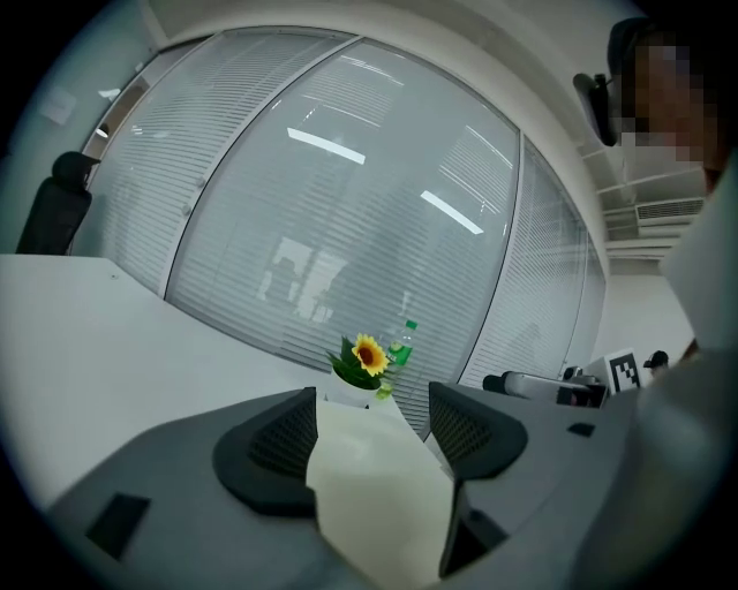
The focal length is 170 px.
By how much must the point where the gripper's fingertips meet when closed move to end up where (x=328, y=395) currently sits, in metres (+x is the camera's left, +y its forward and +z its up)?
(0.098, 0.210, -0.150)

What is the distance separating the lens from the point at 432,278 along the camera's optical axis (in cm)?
54.9

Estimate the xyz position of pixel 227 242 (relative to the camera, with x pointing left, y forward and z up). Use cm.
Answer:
(40.9, 39.8, 15.2)

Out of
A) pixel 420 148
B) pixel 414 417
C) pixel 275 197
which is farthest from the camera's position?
pixel 414 417

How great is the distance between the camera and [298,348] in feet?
1.56

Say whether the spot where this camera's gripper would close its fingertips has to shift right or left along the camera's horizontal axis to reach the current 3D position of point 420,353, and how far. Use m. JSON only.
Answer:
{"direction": "right", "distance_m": 0.156}

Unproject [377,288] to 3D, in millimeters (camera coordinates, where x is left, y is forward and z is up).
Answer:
(-16, 512, 22)

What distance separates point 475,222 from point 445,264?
0.721ft

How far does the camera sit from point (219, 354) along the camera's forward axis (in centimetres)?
31.7

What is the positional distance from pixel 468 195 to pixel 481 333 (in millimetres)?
527

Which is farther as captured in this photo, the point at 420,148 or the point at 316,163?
the point at 420,148

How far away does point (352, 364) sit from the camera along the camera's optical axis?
31.5 centimetres

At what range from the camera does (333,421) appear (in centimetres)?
30.2

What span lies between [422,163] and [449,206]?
0.593ft

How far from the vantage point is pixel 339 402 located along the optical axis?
1.010ft

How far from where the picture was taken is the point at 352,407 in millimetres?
315

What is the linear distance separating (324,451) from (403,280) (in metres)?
0.46

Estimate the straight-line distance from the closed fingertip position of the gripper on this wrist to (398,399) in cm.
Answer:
55.6

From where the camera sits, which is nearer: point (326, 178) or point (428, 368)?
point (326, 178)

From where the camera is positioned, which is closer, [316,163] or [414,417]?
[316,163]

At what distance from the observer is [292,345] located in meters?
0.47

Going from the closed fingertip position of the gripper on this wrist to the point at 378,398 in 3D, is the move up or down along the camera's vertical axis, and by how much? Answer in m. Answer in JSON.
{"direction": "down", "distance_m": 0.235}

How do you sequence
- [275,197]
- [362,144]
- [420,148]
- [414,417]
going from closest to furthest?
[275,197], [362,144], [420,148], [414,417]

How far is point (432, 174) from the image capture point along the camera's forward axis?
1.695 feet

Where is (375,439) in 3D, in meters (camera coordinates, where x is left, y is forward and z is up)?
(-0.006, 0.295, -0.293)

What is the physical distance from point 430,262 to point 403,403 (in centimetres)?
50.9

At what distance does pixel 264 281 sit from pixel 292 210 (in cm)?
21.5
